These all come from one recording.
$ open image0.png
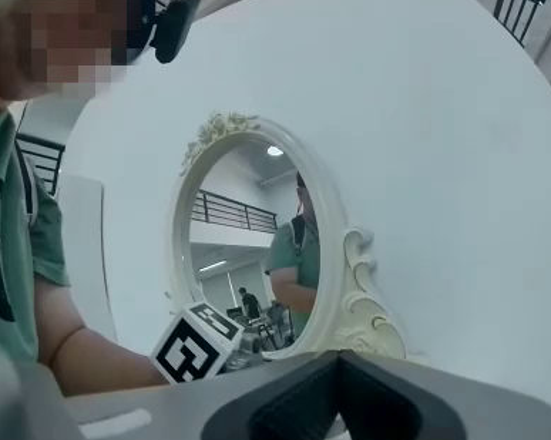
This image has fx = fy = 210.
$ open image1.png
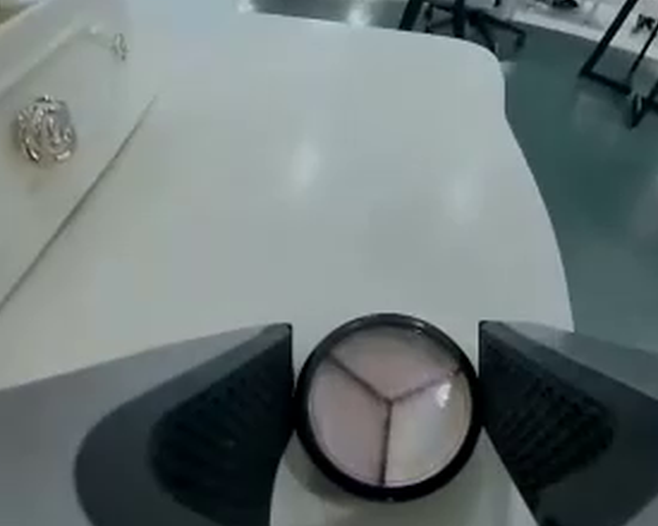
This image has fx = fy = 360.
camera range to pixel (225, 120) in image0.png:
55.6 cm
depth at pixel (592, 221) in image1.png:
102.2 cm
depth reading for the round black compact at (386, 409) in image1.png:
9.5 cm
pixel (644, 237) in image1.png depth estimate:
97.1 cm
